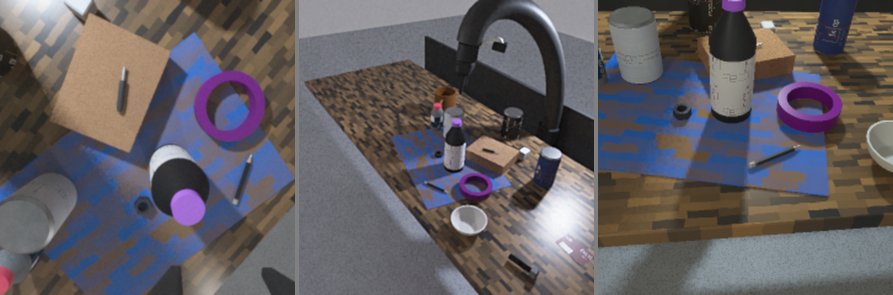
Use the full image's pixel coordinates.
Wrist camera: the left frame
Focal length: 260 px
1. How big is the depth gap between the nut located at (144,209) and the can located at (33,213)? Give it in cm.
10.9
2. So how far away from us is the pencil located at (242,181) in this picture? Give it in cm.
40.9
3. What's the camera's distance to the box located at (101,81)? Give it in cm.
35.3
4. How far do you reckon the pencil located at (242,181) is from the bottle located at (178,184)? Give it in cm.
19.9
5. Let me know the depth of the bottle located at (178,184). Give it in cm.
25.4
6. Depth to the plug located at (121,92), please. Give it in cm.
34.6
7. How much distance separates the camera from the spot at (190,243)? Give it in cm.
43.5
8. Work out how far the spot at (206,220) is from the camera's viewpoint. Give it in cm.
42.8
